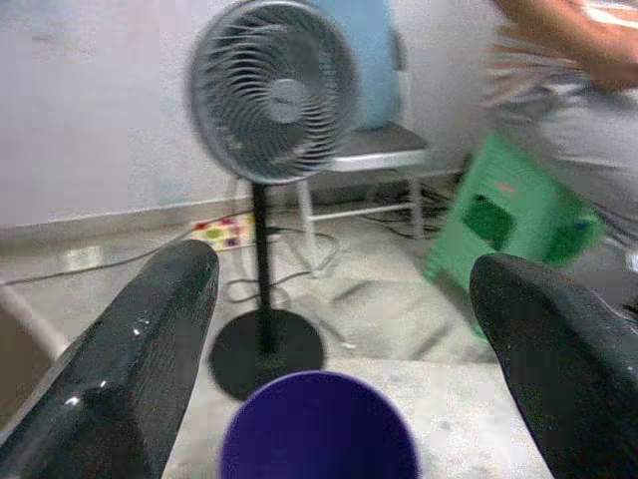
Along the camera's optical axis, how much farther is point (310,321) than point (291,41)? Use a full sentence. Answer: The extra depth of point (310,321) over point (291,41) is 551mm.
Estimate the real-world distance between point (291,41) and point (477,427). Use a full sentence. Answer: The actual distance between point (291,41) and point (477,427) is close to 871mm.
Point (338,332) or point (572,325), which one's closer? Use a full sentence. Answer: Of point (338,332) and point (572,325), the one nearer the lens is point (572,325).
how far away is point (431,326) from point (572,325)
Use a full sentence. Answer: The 3D distance between point (572,325) and point (431,326) comes to 1127mm.
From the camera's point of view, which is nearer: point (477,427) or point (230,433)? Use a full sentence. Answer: Looking at point (477,427) and point (230,433), the camera sits closer to point (230,433).
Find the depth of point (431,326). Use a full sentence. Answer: From where the picture was taken, point (431,326) is about 1137mm away.
